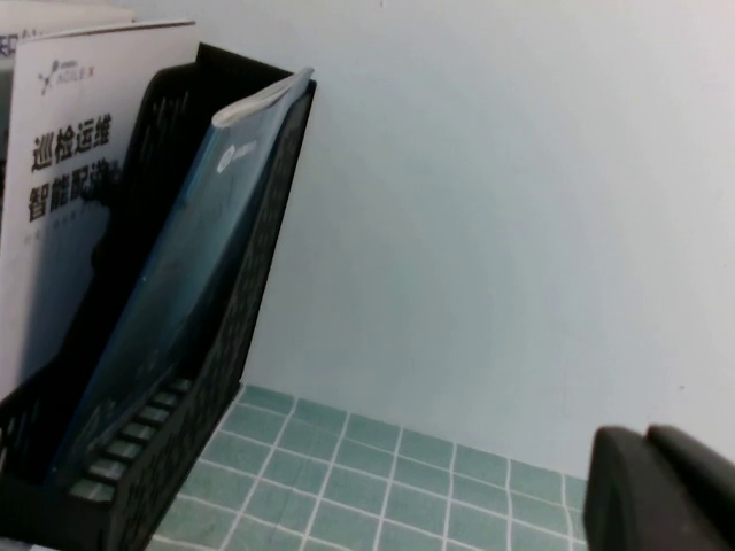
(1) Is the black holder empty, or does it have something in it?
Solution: It has something in it
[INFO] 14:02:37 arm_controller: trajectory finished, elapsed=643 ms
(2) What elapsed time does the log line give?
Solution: 643 ms
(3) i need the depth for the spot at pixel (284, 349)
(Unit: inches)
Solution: 23.1
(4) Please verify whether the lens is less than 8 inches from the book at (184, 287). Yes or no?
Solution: No.
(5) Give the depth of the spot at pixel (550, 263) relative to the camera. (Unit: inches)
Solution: 20.6
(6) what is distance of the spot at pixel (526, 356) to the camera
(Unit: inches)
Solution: 21.9
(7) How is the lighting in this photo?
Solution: It is rather dim, with a cool bluish tint and dark shadows inside the black holder.
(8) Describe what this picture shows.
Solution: A black holder with booklets or brochures in it stands on a green checked surface in front of a plain pale wall, with a dark blurry shape at the lower right edge.
